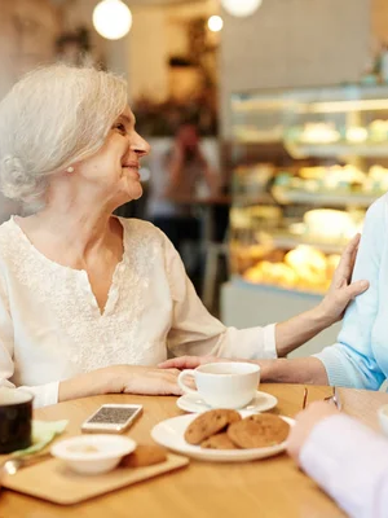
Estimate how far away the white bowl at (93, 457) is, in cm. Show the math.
Edge pixels: (50, 448), (136, 448)
Physical span ≈ 13.9 cm
Span in pixels = 136 - 50 = 86 px
Focal length ≈ 850 px
Distance = focal length * physical span / span in pixels = 850 * 13.9 / 86 = 137.4 cm
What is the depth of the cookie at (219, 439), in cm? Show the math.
Edge pixels: (200, 446), (236, 446)
Physical span ≈ 6.3 cm
Span in pixels = 236 - 200 = 36 px
Distance = focal length * physical span / span in pixels = 850 * 6.3 / 36 = 148.8 cm
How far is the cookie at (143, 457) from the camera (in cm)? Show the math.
Edge pixels: (121, 460), (167, 455)
Physical span ≈ 7.7 cm
Span in pixels = sqrt((167 - 121)^2 + (460 - 455)^2) = 46 px
Distance = focal length * physical span / span in pixels = 850 * 7.7 / 46 = 142.3 cm
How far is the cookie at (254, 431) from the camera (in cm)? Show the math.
Edge pixels: (227, 435), (289, 424)
Physical span ≈ 11.3 cm
Span in pixels = sqrt((289 - 227)^2 + (435 - 424)^2) = 63 px
Distance = focal length * physical span / span in pixels = 850 * 11.3 / 63 = 152.5 cm
